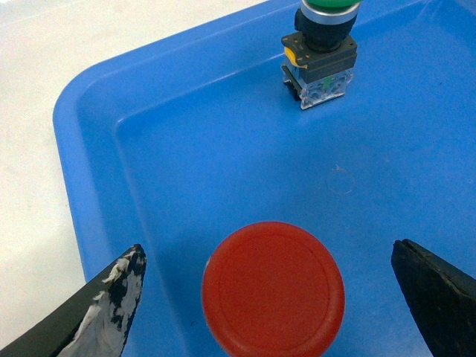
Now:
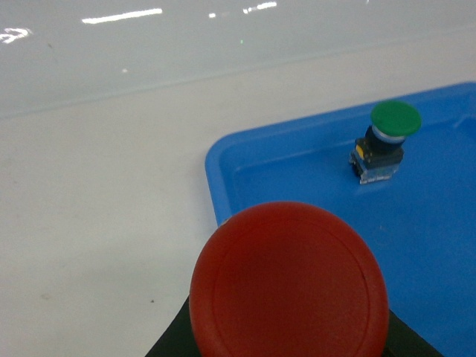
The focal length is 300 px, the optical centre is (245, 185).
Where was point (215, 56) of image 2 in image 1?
out of view
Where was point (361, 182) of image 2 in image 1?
[304, 107]
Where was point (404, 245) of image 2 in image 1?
[374, 188]
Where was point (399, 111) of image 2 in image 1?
out of view
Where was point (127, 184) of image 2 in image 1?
out of view
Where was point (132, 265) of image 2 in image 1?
out of view
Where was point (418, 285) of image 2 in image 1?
hidden
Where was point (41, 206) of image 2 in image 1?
out of view
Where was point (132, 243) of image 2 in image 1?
out of view
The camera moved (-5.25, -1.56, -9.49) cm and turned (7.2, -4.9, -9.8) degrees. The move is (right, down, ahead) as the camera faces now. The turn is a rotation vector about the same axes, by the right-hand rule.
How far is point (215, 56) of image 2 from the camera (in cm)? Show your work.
Same point in image 1: out of view, so can't triangulate
Depth by eye ≈ 41.4 cm
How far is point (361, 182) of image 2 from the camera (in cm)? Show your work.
Same point in image 1: (304, 107)
Lens distortion: small
Without the rotation = (304, 107) rotated by (-7.2, 4.9, 9.8) degrees = (339, 158)
Parallax in y = 158 - 182 = -24 px
Pixels from centre = 158 - 185 = -27 px
Depth = (focal length × move down - pixels from centre × move ahead) / parallax = (300 × (-1.56) - (-27) × (-9.49)) / (-24) = (-468 - 256.23) / (-24) = -724.23 / (-24) = 30.2 cm
